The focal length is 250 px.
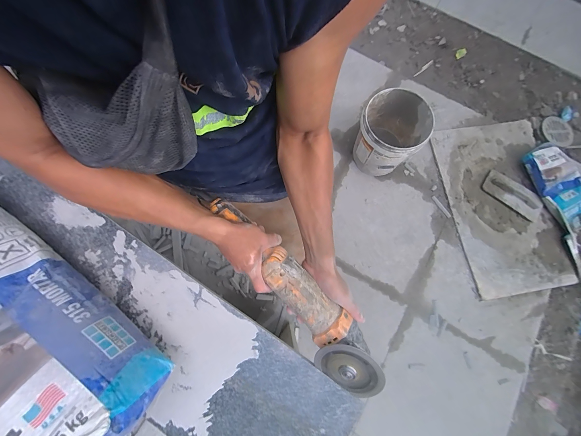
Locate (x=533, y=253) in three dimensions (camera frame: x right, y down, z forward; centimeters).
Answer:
(112.3, 16.4, 114.6)

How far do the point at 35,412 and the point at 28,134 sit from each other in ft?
0.964

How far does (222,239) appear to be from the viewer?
1.207 ft

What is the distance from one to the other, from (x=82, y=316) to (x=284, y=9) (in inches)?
16.55

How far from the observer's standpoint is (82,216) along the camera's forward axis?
1.473 ft

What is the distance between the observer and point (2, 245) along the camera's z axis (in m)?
0.354

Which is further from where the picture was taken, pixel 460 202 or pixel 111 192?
pixel 460 202

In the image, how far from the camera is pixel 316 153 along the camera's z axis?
369 mm

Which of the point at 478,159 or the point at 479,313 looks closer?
the point at 479,313

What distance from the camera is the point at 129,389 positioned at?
303 millimetres

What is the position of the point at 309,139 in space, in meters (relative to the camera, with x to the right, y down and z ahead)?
(0.028, -0.114, 0.363)

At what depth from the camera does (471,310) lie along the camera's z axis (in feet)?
3.704

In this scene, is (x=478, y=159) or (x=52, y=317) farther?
(x=478, y=159)

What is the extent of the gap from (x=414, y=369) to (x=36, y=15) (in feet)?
4.582

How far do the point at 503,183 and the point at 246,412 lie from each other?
148.6cm

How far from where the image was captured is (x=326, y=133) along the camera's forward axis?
1.200 ft

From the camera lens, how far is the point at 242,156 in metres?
0.409

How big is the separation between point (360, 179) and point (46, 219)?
1.198 m

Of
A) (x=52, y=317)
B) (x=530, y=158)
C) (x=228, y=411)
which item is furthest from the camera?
(x=530, y=158)

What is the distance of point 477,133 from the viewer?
4.392 feet

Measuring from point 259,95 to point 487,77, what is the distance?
1815mm

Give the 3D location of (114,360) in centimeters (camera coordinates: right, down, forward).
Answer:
(-22.1, 17.9, 31.2)

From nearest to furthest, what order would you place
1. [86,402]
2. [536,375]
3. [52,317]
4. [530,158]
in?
[86,402] → [52,317] → [536,375] → [530,158]
